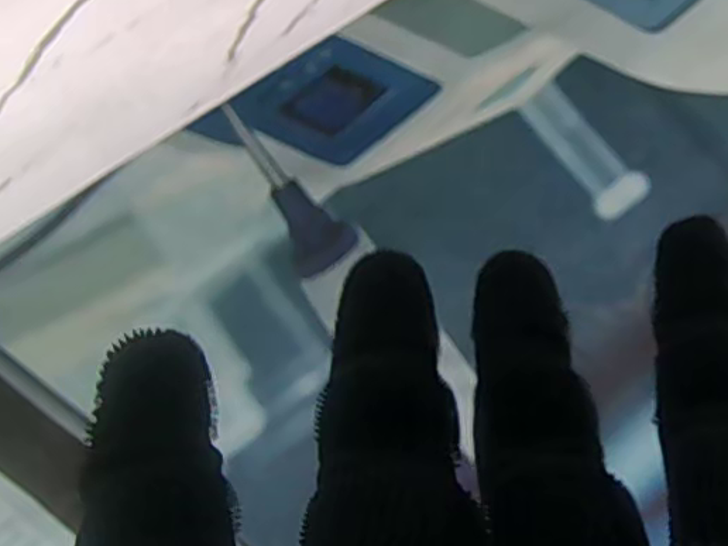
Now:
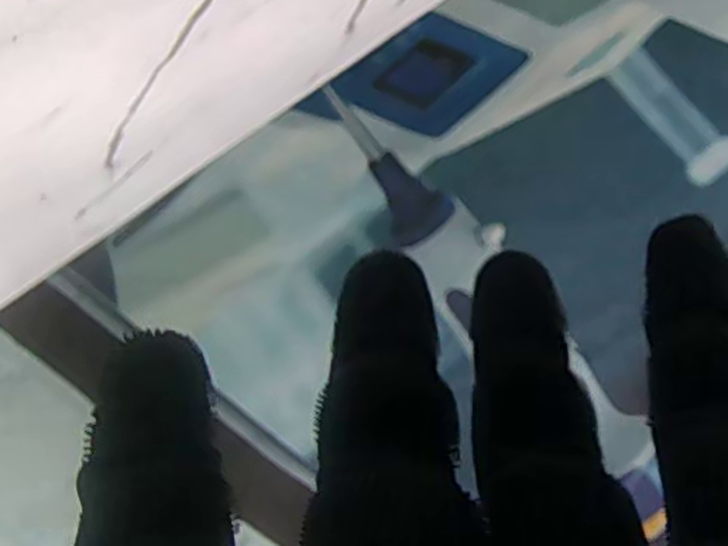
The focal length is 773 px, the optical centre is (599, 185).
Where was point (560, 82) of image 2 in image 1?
[472, 114]
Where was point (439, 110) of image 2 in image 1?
[347, 138]
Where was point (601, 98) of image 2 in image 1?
[511, 131]
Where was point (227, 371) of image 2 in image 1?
hidden
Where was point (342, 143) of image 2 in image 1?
[243, 169]
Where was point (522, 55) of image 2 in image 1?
[434, 86]
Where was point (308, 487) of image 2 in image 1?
hidden
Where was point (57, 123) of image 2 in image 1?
out of view
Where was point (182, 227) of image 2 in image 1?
[68, 254]
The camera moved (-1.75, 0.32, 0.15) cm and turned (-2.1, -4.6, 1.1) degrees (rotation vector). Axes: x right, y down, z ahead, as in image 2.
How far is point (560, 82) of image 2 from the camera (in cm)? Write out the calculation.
In image 1: (472, 114)
Lens distortion: small
With the camera's turn undone = (472, 114) rotated by (2.1, 4.6, -1.1) degrees = (533, 88)
Disparity in x = 533 − 560 = -27 px
Pixels from centre = 533 − 599 = -66 px
Depth = (focal length × move right − pixels from centre × move ahead) / disparity = (773 × (-1.75) − (-66) × 0.15) / (-27) = (-1352.75 − (-9.9)) / (-27) = -1342.85 / (-27) = 49.7 cm
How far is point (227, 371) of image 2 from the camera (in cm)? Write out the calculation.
In image 1: hidden, so can't triangulate
Depth by eye ≈ 46.6 cm
